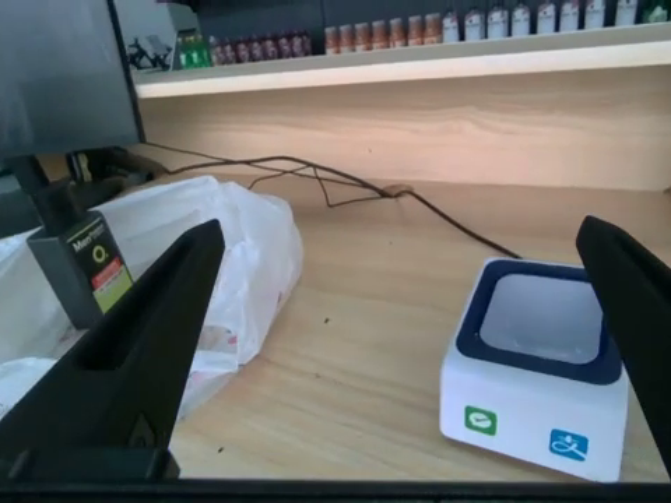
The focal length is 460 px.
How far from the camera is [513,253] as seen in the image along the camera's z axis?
0.43 meters

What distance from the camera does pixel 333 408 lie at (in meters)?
0.33

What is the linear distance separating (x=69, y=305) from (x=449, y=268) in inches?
14.49

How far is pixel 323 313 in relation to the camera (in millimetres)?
417

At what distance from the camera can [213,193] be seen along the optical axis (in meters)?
0.51

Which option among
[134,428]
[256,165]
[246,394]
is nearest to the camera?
[134,428]

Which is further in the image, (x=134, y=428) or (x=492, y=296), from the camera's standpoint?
(x=492, y=296)

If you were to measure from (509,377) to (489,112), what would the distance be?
398mm

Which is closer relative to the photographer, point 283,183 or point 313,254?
point 313,254

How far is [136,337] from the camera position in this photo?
8.9 centimetres

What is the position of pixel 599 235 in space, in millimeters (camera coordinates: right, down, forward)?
(66, -4, 109)

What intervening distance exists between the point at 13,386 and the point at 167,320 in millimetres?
330

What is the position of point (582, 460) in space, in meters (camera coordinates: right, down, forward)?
(0.130, 0.110, 0.228)

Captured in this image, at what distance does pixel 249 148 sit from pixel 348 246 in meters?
0.33

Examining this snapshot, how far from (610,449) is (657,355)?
16.9 centimetres

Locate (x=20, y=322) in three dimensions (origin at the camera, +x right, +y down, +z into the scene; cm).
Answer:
(-29.7, 6.7, 45.1)

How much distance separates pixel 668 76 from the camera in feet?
1.44

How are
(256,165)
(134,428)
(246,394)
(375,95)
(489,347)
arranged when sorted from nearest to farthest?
(134,428), (489,347), (246,394), (375,95), (256,165)

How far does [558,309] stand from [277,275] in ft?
0.75

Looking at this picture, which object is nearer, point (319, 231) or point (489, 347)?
point (489, 347)

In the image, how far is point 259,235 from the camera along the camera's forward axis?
405 mm

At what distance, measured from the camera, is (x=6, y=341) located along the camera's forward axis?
0.43m

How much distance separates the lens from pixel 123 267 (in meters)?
0.49
